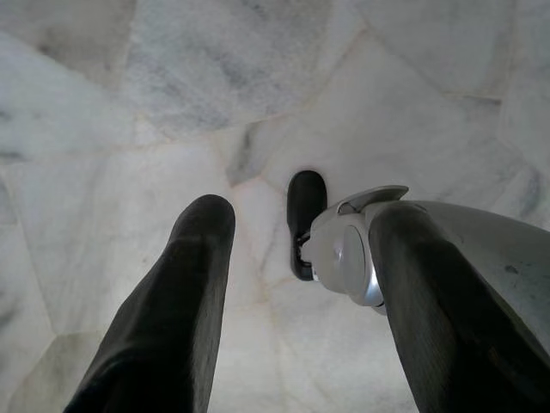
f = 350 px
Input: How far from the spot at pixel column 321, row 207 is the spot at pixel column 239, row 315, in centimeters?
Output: 25.4 centimeters.
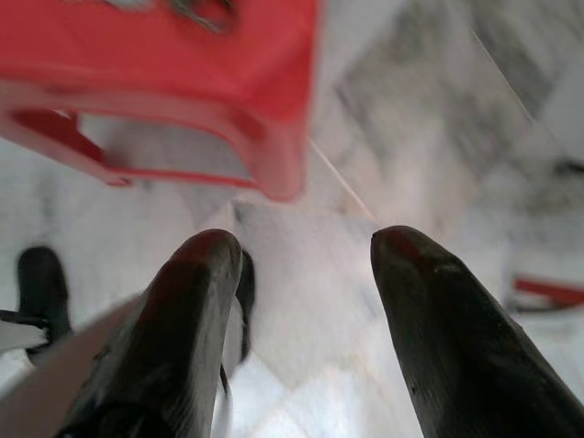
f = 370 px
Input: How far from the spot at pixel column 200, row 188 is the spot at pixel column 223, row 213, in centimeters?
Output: 5.8 centimeters.
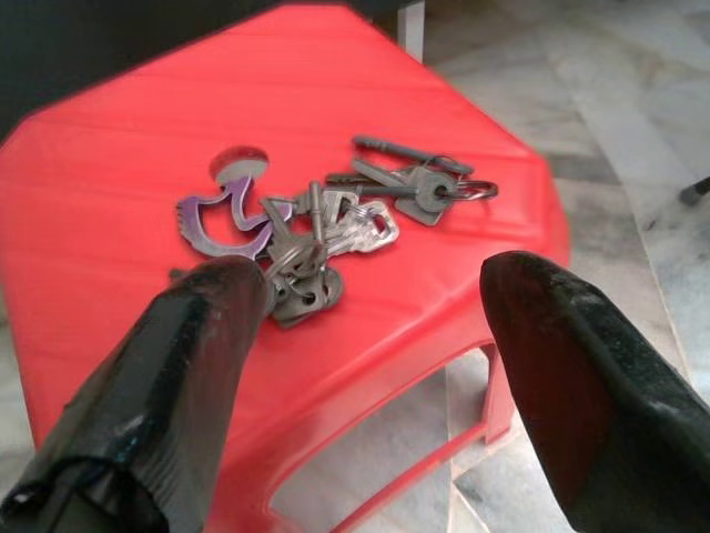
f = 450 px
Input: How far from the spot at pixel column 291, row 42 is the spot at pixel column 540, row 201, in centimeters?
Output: 19.7 centimeters.
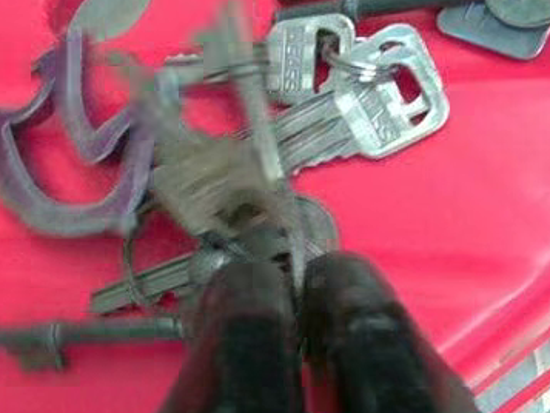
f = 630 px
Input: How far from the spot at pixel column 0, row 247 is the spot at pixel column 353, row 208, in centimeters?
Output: 8.1 centimeters.
